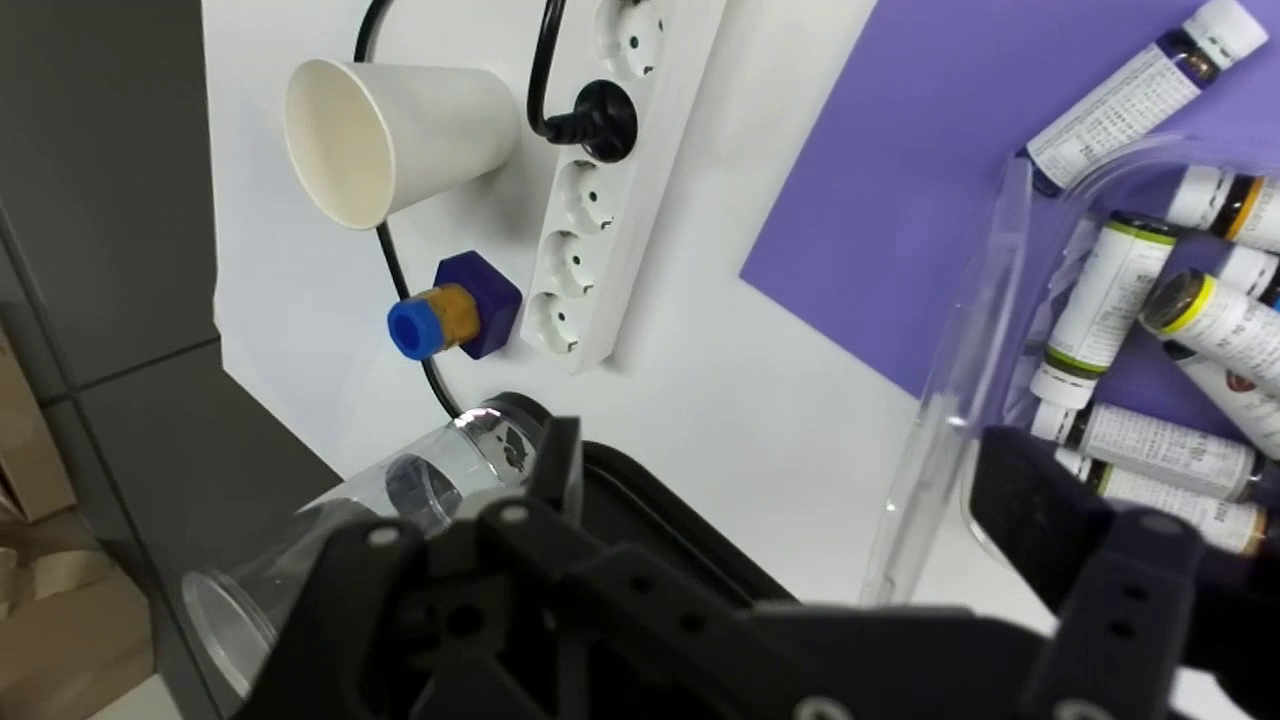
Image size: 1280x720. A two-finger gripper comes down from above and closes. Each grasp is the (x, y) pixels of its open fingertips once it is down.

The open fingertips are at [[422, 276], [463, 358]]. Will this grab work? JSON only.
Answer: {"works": true}

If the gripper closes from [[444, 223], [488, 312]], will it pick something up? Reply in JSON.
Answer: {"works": false, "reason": "misses"}

